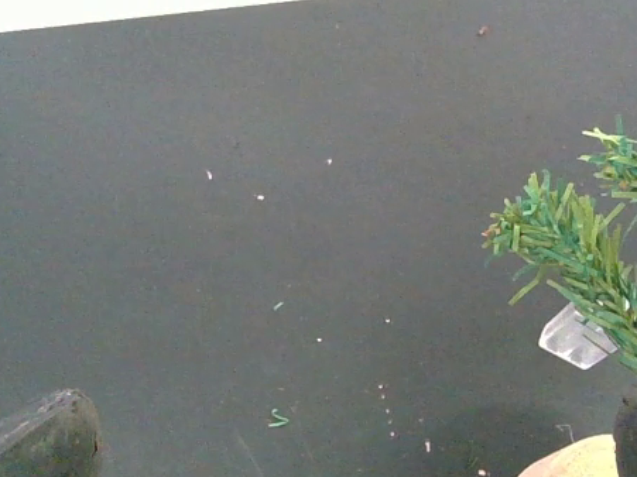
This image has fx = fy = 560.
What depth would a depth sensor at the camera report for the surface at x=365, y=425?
~0.308 m.
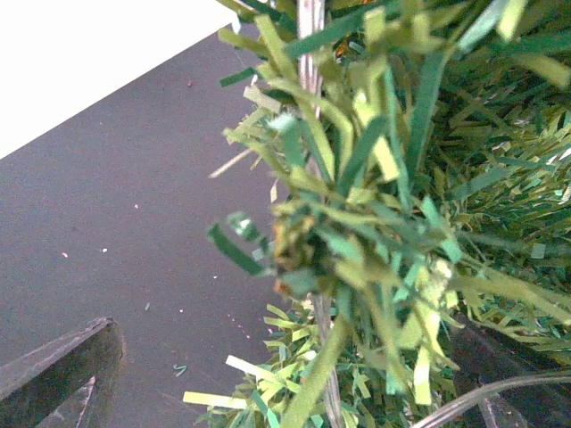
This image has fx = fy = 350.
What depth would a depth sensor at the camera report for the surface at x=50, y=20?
~0.389 m.
